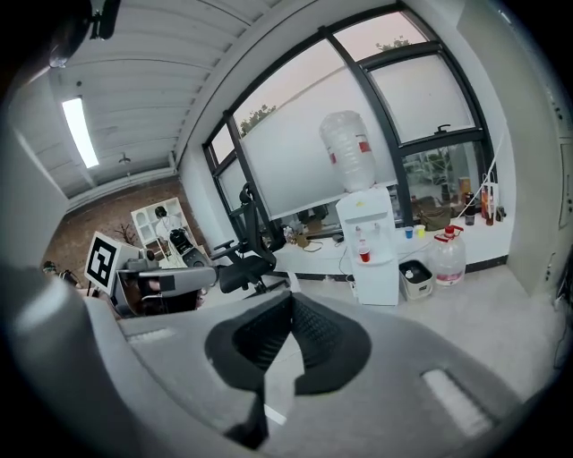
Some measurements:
Taking the spot at (381, 303) as the reference, the spot at (219, 157) is farther away by 135 cm.
In this photo, of the spot at (392, 298) and the spot at (395, 236), the one closer to the camera is the spot at (395, 236).
The photo places the spot at (283, 286) at a depth of 158 cm.
The straight-line distance between the spot at (381, 303) and the spot at (395, 236) is 57 cm.
When the spot at (317, 152) and the spot at (211, 178) are compared by camera distance, the farther is the spot at (211, 178).
The actual distance between the spot at (317, 152) and the spot at (392, 298) is close to 146 cm.
